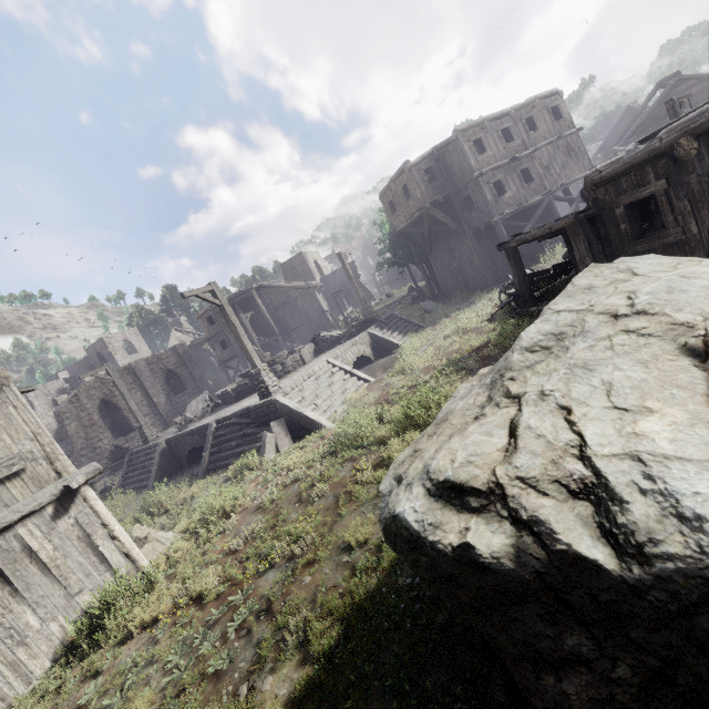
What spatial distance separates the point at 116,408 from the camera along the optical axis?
32.4 metres

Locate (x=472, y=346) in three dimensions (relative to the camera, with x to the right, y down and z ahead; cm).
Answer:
(422, -30, 1269)

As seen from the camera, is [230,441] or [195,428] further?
[195,428]

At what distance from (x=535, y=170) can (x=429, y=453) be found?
2555cm

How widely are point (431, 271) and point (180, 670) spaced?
32691 millimetres

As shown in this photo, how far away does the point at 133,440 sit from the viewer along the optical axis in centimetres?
3111

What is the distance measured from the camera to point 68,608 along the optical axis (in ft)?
22.0

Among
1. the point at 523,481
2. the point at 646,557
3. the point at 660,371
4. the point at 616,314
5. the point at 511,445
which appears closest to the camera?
the point at 646,557

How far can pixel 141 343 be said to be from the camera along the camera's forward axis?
198 feet

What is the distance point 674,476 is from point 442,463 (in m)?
1.36

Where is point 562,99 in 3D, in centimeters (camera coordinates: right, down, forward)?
(1373, -1688, 2344)

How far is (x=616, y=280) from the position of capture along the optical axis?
4.57 m

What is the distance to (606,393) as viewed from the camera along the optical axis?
9.51 ft

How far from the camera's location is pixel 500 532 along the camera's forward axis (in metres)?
2.30

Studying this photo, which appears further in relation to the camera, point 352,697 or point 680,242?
point 680,242

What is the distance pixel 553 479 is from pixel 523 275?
11185 millimetres

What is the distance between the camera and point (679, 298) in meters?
3.69

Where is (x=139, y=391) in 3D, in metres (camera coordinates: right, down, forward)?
(-20.76, 3.58, 34.16)

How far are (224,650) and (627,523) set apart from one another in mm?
5224

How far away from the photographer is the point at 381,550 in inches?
201

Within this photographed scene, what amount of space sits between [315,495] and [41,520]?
5.24 m

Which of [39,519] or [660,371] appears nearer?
[660,371]

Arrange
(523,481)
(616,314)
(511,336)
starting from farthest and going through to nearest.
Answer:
(511,336) → (616,314) → (523,481)
